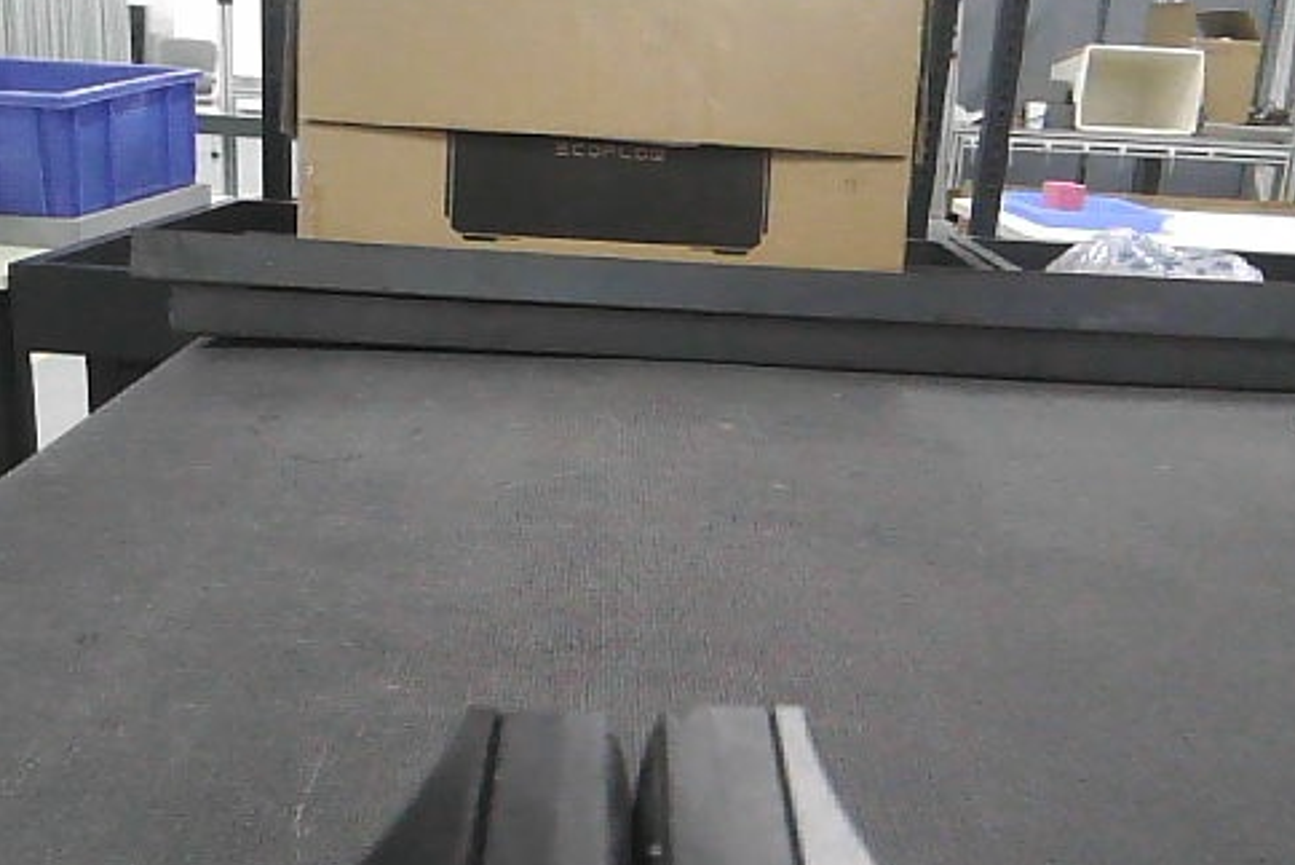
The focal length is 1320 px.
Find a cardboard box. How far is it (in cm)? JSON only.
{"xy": [611, 103], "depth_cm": 94.4}
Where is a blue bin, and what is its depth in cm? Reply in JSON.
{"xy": [4, 132], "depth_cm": 144.0}
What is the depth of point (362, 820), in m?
0.39
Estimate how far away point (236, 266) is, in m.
0.94
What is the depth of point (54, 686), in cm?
47.1
